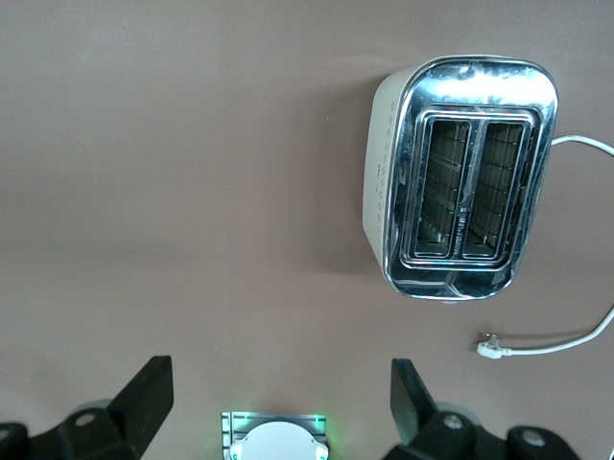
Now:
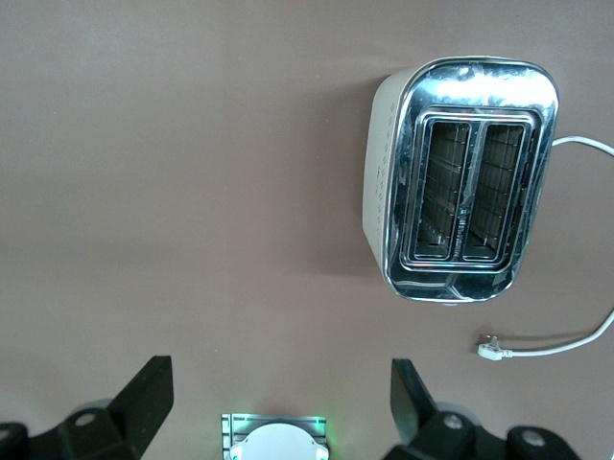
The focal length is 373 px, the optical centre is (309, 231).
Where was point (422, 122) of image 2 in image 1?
[422, 120]
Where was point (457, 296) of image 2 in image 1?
[456, 294]
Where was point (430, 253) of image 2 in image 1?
[430, 251]
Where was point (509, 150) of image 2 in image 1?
[509, 149]
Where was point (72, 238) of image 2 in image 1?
[73, 236]
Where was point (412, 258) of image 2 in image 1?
[412, 256]
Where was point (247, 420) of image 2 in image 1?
[246, 418]
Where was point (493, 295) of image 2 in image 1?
[492, 293]
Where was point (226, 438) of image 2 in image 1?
[226, 436]
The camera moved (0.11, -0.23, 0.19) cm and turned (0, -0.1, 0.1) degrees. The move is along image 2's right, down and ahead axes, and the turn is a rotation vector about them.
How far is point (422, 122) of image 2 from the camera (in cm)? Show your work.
Match in image 1: (422, 120)
Lens distortion: small
Corrected for the turn = (422, 120) rotated by (0, 0.1, -0.1) degrees = (423, 120)
Disparity in y = 120 - 122 = -2 px, too small to triangulate
Depth ≈ 34.2 cm
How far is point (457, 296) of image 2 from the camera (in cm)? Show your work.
Match in image 1: (456, 294)
Lens distortion: small
Corrected for the turn = (456, 294) rotated by (0, 0.1, -0.1) degrees = (457, 294)
Disparity in y = 294 - 296 = -2 px, too small to triangulate
Depth ≈ 40.2 cm
